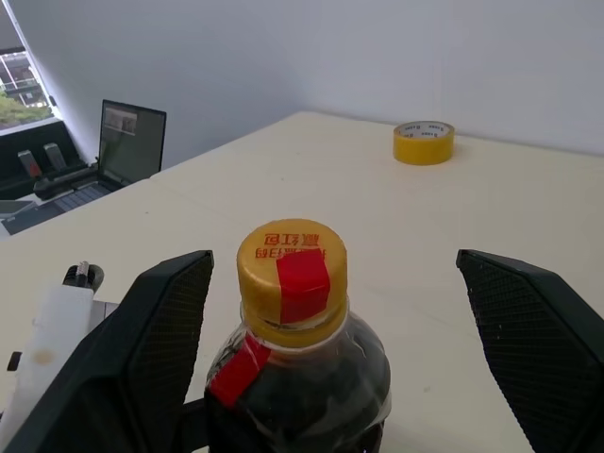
**Question:** Quick one: depth of the surface at column 129, row 320?
**Answer:** 6.5 cm

**Question:** How far into the scene is the surface at column 266, row 237, counting from the camera?
**Answer:** 9.2 cm

**Question:** How far is the surface at column 189, row 207 away from the surface at column 479, row 283?
**Answer:** 51.5 cm

**Question:** From the camera, how far is the surface at column 123, row 192?
**Answer:** 65.5 cm

**Question:** In this picture, how far from the camera is the surface at column 328, row 403?
**Answer:** 9.5 cm

**Question:** Along the viewing direction, how far away is the surface at column 479, row 283?
**Answer:** 9.3 cm

**Question:** How far from the camera would you say the surface at column 189, row 207 is?
**Answer:** 56.3 cm

